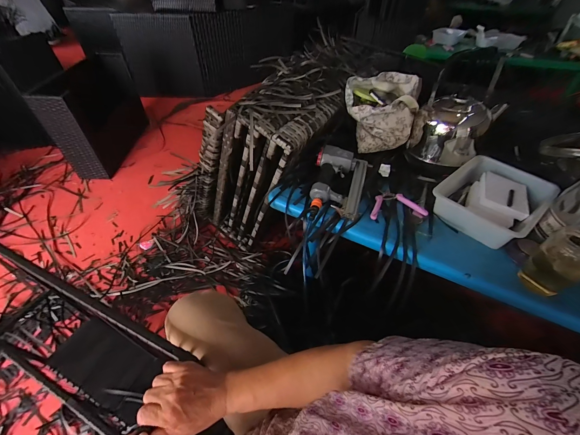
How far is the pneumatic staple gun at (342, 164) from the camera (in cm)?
72.1
